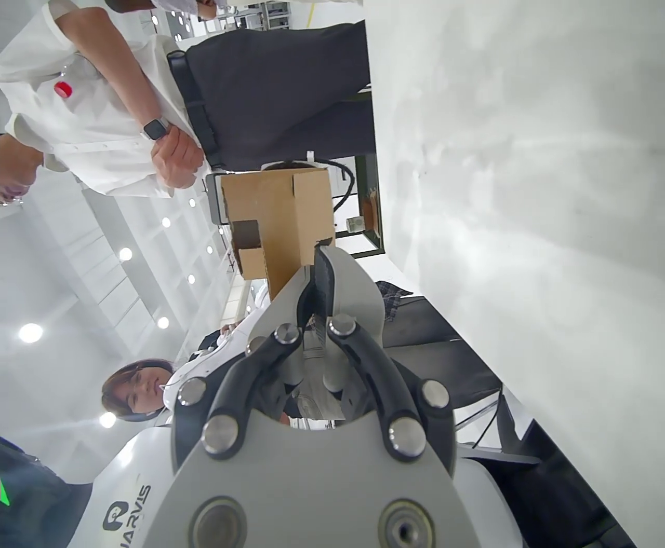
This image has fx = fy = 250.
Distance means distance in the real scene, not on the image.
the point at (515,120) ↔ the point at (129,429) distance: 524cm
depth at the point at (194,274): 533cm
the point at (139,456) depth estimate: 34cm
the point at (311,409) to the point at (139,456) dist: 45cm
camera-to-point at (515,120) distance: 22cm
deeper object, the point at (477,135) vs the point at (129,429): the point at (129,429)
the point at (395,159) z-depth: 50cm
